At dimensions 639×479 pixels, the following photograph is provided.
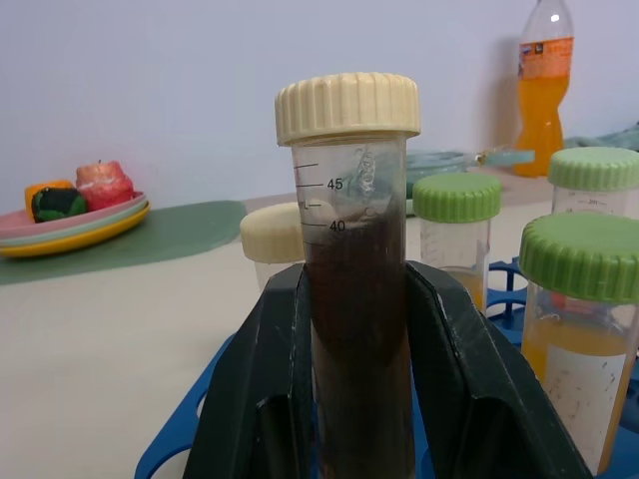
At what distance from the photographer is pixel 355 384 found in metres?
0.092

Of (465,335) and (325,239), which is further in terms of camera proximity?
(325,239)

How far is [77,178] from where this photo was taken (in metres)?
0.547

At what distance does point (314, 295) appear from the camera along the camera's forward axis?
0.308ft

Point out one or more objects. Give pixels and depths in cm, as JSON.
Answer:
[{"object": "brown tube", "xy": [358, 300], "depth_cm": 8.8}]

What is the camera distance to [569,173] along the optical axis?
6.83 inches

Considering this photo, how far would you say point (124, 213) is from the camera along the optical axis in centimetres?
49.6

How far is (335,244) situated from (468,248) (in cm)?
9.5

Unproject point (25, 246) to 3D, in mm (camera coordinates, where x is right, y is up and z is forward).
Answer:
(-333, -6, 443)

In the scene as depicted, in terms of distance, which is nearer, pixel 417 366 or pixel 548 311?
pixel 417 366

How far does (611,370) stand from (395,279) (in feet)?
0.234

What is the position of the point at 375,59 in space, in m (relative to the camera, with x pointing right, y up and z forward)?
(0.082, 0.265, 0.574)

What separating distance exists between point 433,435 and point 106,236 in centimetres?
50.1

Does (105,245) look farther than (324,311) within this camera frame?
Yes

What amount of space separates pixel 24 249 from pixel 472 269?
48.5 centimetres

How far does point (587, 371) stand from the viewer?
11.0 cm

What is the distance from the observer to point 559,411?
118mm

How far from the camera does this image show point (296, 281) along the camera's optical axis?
0.086 m
